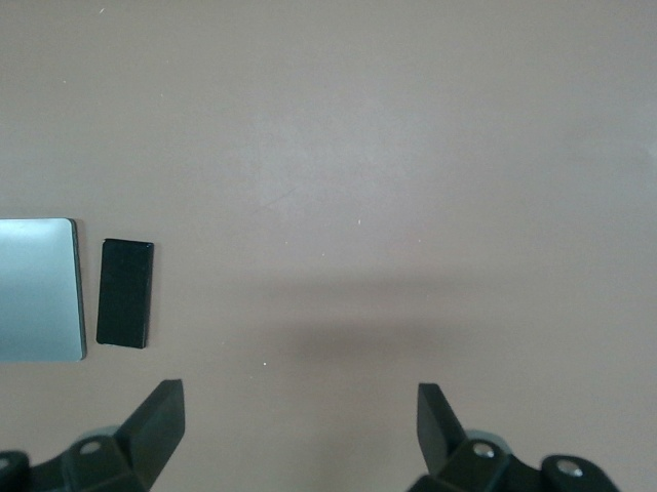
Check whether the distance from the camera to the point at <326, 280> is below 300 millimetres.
Nope
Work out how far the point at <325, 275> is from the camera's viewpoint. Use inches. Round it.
23 inches
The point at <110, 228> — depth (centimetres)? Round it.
57 centimetres
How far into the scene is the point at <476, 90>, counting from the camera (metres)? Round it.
0.54 metres
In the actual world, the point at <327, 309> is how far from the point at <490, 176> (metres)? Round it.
0.30 metres
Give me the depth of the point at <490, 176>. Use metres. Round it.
0.55 metres
